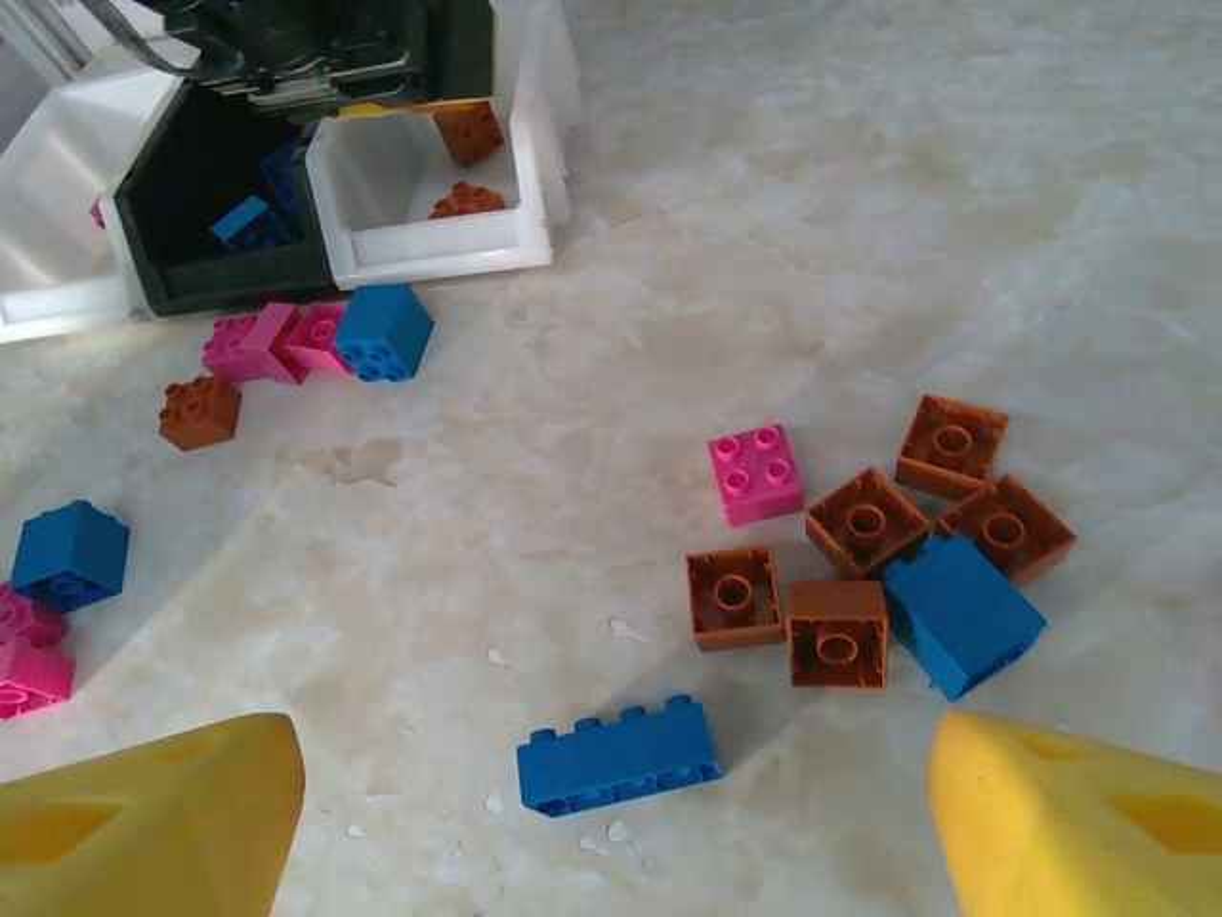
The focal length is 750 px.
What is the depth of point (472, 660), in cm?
30.3
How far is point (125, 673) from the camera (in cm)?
34.0
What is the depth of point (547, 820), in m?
0.27
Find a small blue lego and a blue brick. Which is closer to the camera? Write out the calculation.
Small blue lego: at (252, 228), depth ≈ 42.5 cm
Blue brick: at (69, 562), depth ≈ 34.1 cm
Comparison: 34.1 < 42.5
Closer to the camera: blue brick
